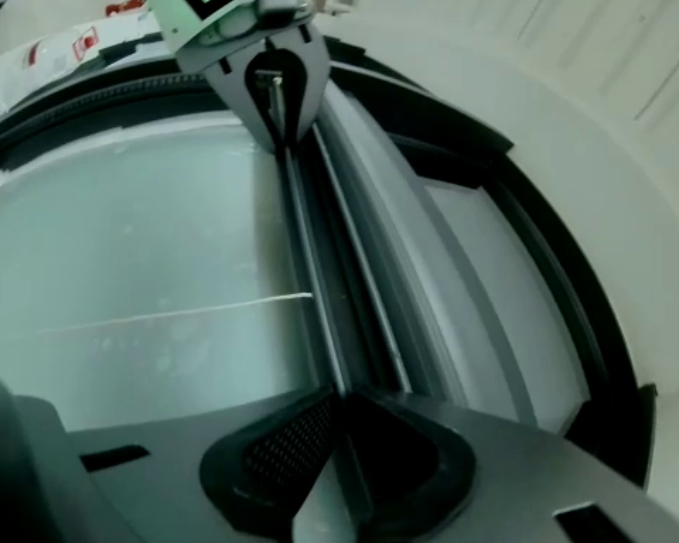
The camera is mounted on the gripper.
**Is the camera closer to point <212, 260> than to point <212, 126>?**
yes

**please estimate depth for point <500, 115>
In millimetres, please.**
roughly 578 millimetres

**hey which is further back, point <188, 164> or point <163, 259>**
point <188, 164>

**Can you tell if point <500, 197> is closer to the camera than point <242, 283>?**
no

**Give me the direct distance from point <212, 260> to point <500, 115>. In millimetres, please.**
roughly 994 millimetres

